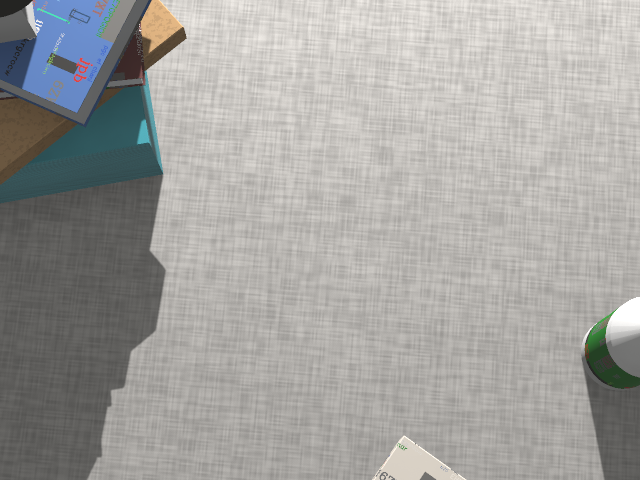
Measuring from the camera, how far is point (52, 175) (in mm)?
1002

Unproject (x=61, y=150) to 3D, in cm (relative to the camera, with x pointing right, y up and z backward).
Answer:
(-20.7, 7.2, -96.6)

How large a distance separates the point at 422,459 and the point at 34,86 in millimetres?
411

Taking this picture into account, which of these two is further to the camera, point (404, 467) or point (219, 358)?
point (219, 358)

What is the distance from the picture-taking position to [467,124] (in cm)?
106.7

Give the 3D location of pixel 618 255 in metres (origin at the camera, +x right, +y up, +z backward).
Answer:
(0.257, -0.013, -1.040)

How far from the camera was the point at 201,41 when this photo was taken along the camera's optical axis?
108.4cm

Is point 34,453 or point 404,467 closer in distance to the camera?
point 404,467

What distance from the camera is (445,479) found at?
0.937 m

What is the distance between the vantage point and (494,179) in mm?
1055

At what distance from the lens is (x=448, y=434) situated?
1005 mm

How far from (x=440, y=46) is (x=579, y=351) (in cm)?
29.7

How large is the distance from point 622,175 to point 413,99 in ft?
0.639

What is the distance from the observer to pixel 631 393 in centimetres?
101.3

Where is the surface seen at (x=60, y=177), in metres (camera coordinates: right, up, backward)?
(-0.217, 0.052, -1.011)

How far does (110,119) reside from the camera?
0.972 m

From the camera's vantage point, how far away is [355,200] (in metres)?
1.051

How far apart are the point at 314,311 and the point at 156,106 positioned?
0.760ft

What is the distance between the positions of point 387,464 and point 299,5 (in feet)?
1.385

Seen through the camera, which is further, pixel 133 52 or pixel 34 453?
pixel 34 453

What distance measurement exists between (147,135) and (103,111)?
41mm
